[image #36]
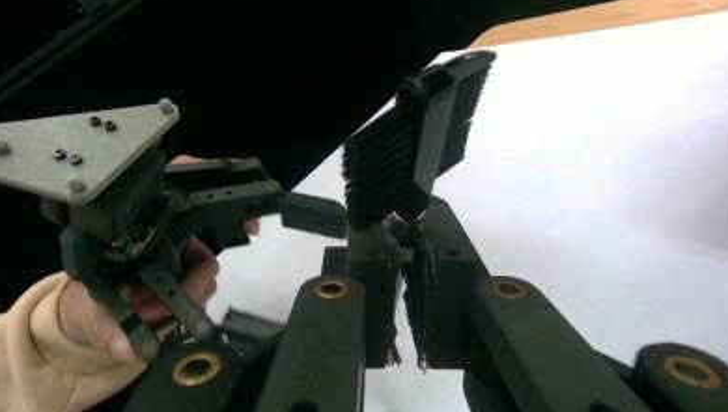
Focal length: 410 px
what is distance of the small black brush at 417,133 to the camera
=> 7.8 cm.
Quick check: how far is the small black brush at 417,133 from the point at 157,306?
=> 18.2 cm.
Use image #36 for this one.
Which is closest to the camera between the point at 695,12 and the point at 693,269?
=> The point at 693,269.
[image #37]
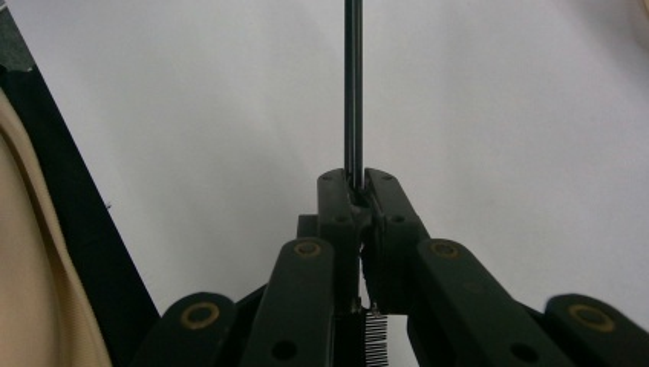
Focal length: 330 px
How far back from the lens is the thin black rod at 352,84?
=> 11.1 cm.
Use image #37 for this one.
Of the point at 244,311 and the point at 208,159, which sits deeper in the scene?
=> The point at 208,159.
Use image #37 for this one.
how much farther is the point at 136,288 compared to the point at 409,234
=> 15.0 cm.
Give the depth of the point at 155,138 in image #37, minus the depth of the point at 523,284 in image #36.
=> 12.3 cm.
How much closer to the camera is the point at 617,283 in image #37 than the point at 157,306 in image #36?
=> 3.7 cm.
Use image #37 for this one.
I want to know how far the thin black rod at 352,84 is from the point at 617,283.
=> 17.0 cm.
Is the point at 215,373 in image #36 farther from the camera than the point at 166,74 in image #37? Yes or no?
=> No.
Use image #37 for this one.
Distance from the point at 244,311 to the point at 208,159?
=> 14.4 cm.
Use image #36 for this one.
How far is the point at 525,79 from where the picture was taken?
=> 40.3 cm.
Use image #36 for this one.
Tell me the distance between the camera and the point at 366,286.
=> 8.2 cm.
